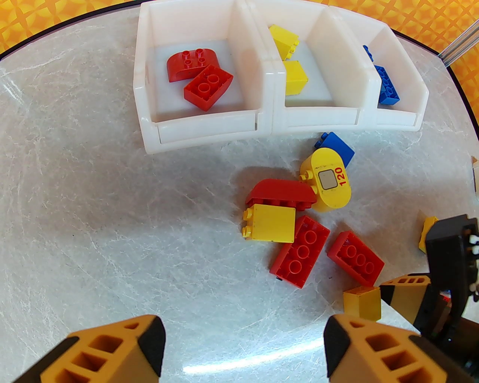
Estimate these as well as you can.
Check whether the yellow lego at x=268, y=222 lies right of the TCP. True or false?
True.

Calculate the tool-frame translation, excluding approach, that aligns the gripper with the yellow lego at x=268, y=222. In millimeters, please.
37 mm right, 34 mm down.

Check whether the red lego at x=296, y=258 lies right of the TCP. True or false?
True.

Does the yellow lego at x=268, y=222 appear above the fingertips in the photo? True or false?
True.

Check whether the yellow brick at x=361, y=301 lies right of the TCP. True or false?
True.

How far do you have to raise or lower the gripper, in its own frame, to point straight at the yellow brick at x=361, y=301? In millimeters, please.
108 mm down.

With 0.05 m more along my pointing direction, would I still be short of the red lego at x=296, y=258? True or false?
True.

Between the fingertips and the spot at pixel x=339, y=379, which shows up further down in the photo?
The spot at pixel x=339, y=379.

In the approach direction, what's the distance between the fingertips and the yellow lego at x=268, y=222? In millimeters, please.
Approximately 123 mm.

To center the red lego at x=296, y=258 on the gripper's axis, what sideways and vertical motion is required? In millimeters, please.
65 mm right, 70 mm down.

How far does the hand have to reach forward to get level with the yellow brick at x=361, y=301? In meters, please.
Approximately 0.080 m.

